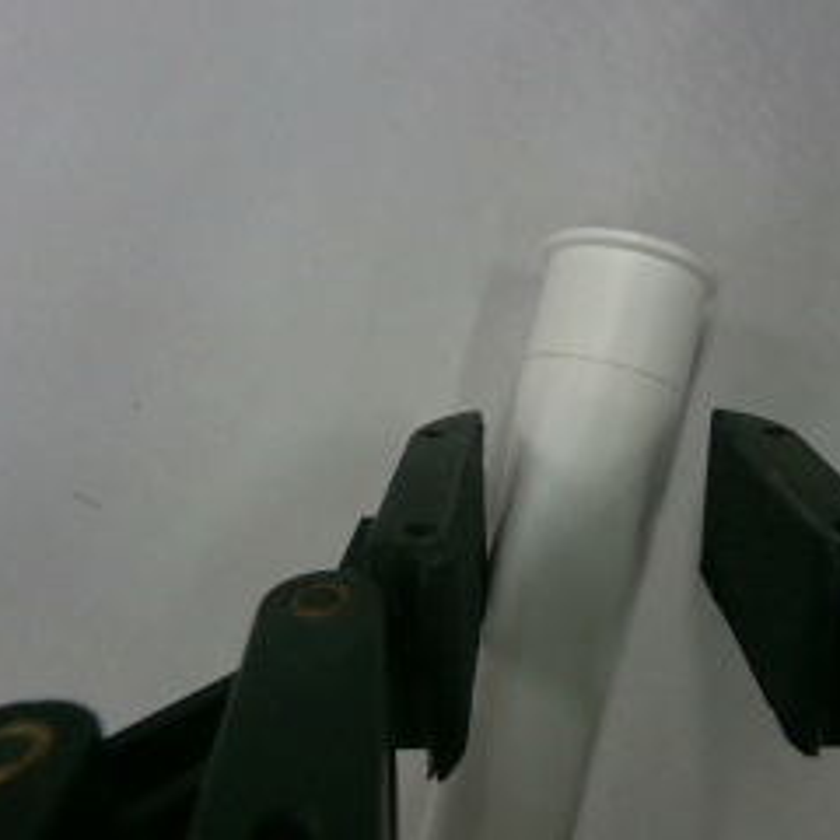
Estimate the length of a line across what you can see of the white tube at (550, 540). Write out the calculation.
Real span ~ 2.0 cm
Endpoints: (498, 529), (642, 560)
Span in the image = sqrt((642 - 498)**2 + (560 - 529)**2) = 147 px
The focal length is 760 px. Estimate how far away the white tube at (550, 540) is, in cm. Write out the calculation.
Depth = focal length * real span / span in the image = 760 * 2.0 / 147 = 10.3 cm
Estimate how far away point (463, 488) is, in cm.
8.3
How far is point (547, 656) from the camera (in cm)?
9.9
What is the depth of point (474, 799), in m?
0.098
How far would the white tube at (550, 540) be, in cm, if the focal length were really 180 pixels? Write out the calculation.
Depth = focal length * real span / span in the image = 180 * 2.0 / 147 = 2.4 cm
